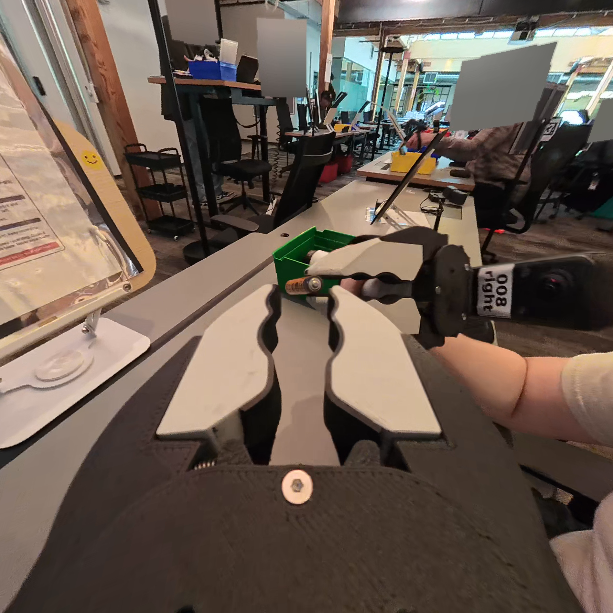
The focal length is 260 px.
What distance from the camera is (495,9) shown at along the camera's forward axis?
413.6 cm

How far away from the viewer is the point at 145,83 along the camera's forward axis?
4115mm

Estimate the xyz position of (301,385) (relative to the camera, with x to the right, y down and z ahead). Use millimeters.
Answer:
(-8, 131, 434)

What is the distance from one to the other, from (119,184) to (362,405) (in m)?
5.178

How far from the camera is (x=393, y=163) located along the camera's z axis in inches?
71.62

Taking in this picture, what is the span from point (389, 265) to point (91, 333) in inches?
21.81

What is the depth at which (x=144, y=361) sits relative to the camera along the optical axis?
17.86 inches

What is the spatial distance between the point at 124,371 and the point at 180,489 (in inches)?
19.15

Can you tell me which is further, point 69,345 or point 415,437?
point 69,345

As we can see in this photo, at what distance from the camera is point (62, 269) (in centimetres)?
33.5

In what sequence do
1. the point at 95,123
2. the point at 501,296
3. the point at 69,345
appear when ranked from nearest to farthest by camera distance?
1. the point at 501,296
2. the point at 69,345
3. the point at 95,123

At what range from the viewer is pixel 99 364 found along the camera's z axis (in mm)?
440

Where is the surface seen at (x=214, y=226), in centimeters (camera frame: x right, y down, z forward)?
(-95.8, -84.1, 272.9)

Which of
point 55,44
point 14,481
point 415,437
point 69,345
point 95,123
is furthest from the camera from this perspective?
point 95,123

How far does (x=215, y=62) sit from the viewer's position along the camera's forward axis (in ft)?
6.047

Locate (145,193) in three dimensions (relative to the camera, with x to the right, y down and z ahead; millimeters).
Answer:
(-1419, -993, 2288)

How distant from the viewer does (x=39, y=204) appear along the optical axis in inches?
12.52

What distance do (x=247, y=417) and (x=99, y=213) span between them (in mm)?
444

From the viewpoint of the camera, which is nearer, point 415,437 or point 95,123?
point 415,437

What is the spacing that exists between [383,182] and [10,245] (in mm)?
1905

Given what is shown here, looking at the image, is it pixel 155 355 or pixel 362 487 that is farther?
pixel 155 355

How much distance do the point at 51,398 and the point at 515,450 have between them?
75.4cm

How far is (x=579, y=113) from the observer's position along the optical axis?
4.326 meters
